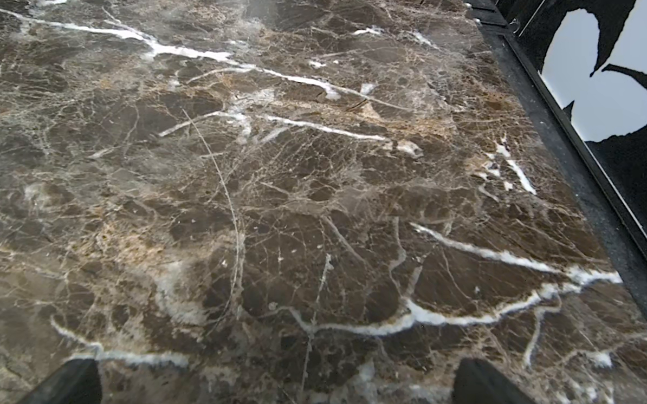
Query: what depth is the surface at (594, 14) at
In metres, please. A rough figure will do.
Result: Roughly 0.37 metres from the viewpoint.
Query: Judging from the image, how far is the surface at (422, 135) from the surface at (173, 357) in metres? A rough figure will do.
Result: Estimated: 0.20 metres.
Query: which is nearer, the surface at (492, 165) or the surface at (173, 357)
Result: The surface at (173, 357) sits closer.
